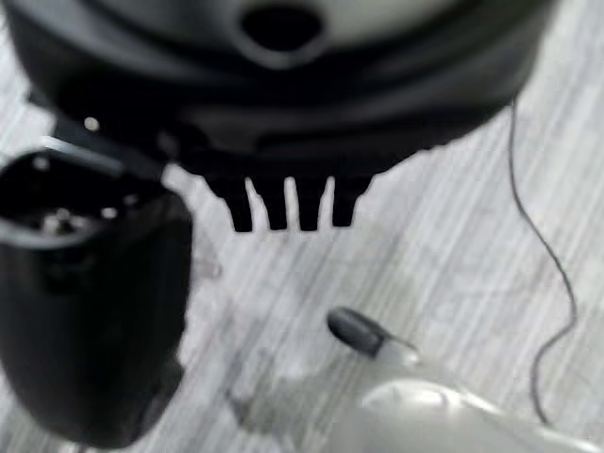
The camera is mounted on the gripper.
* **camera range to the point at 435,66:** 53 mm
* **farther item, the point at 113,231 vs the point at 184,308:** the point at 184,308
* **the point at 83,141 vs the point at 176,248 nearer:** the point at 83,141
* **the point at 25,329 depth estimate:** 66 mm
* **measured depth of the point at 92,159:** 66 mm
